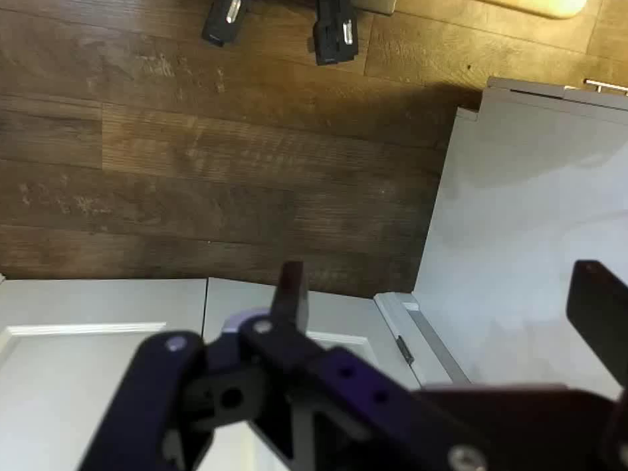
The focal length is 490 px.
camera-to-pixel [329, 237] distance: 131 cm.
camera depth of pixel [425, 370]: 106 cm.
pixel [418, 269] camera depth: 139 cm.
pixel [401, 216]/pixel [584, 371] farther from lens: Pixel [401, 216].
est. distance pixel [329, 237] to pixel [401, 216]: 20 cm.
depth at pixel [73, 181]: 116 cm.
